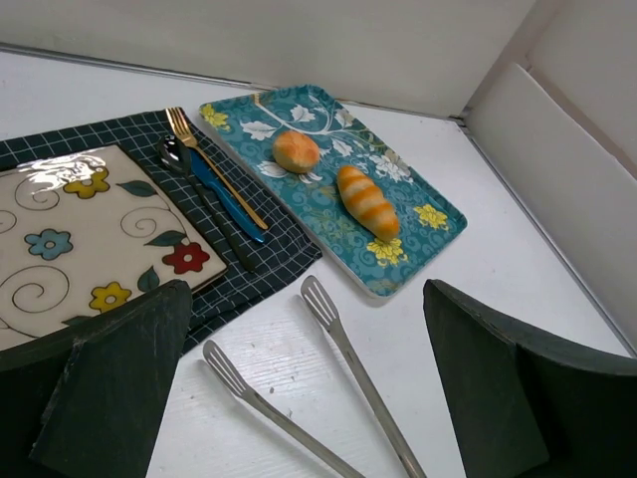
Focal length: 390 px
Depth to point (470, 436), please.
About 4.2 inches.

the depth at the plate at pixel (91, 229)?
About 14.8 inches.

In terms of depth, which comes first from the camera: point (214, 389) or point (89, 65)?
Point (214, 389).

What distance is there between point (89, 65) and the plate at pixel (91, 229)?
About 11.9 inches.

Estimate the distance between the camera and point (198, 79).
About 24.2 inches.

Need depth of point (8, 333) from the camera.
About 11.7 inches.

